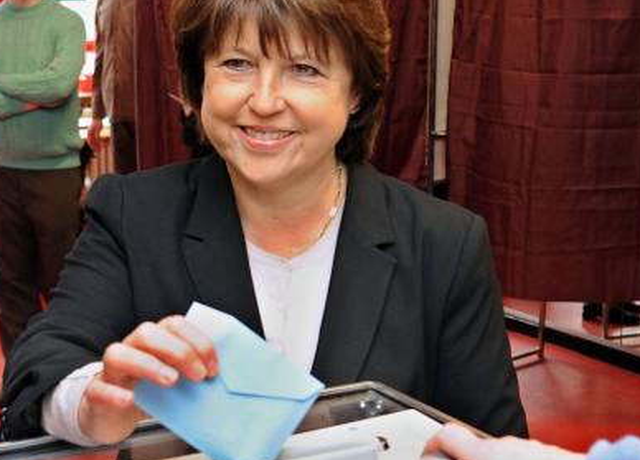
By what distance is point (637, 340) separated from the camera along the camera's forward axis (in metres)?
5.15

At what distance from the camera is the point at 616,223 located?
4.40 metres

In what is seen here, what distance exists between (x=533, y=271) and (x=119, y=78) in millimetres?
2174

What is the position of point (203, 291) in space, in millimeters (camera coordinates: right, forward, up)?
(-154, 1766, -81)

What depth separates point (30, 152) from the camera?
15.2 feet

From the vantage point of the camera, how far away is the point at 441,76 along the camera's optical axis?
4.84 metres

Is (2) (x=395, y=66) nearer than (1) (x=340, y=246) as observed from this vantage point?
No

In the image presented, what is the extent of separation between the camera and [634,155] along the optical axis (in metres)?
4.36

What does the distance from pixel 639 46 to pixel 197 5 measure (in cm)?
284

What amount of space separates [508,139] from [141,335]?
3371 mm

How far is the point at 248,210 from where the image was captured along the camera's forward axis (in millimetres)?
1836

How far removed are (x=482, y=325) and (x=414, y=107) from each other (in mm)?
3023

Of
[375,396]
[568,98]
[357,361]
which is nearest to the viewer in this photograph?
[375,396]

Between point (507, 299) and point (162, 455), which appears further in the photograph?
point (507, 299)

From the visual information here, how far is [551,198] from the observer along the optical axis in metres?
4.35

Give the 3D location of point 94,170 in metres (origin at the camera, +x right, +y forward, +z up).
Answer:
(-1.17, 6.92, 0.31)

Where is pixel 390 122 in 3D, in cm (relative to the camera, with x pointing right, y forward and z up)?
(25, 471, 38)

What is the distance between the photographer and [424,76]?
476 cm

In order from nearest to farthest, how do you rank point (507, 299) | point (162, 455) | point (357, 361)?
point (162, 455)
point (357, 361)
point (507, 299)

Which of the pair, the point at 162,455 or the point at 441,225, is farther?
the point at 441,225

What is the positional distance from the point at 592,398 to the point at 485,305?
3048mm

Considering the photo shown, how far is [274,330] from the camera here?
1771 mm

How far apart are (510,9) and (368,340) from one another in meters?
2.84
